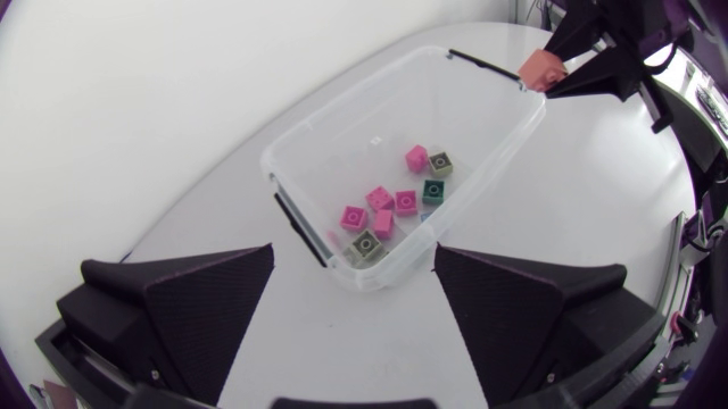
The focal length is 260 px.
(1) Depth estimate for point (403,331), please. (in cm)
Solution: 28.4
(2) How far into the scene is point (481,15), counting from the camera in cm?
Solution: 87.0
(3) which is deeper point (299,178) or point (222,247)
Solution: point (222,247)
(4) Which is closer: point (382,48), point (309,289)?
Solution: point (309,289)
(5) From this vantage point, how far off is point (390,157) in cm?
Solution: 43.9
